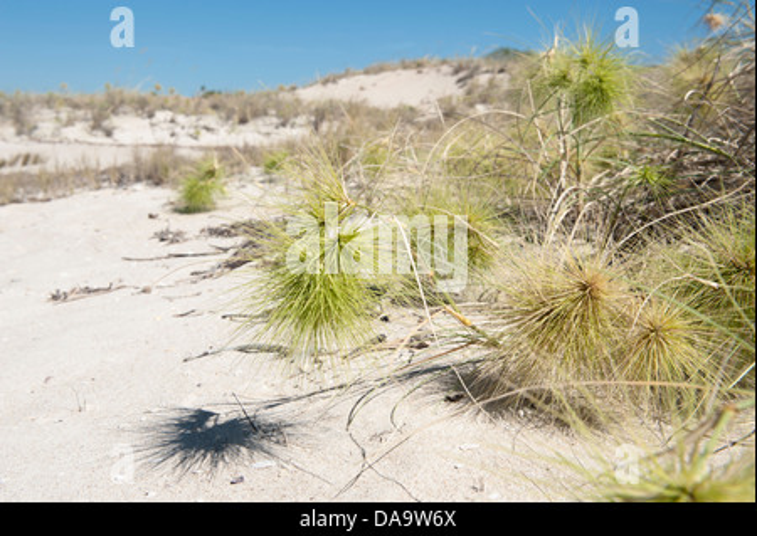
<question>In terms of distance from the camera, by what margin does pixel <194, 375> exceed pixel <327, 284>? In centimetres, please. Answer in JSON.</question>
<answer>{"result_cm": 28}</answer>
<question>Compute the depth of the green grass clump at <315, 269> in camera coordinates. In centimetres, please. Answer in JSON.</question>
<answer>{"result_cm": 124}</answer>
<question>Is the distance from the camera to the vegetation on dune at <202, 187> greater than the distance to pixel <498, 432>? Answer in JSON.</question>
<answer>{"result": true}</answer>
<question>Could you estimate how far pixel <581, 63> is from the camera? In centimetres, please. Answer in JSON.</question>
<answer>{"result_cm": 178}</answer>
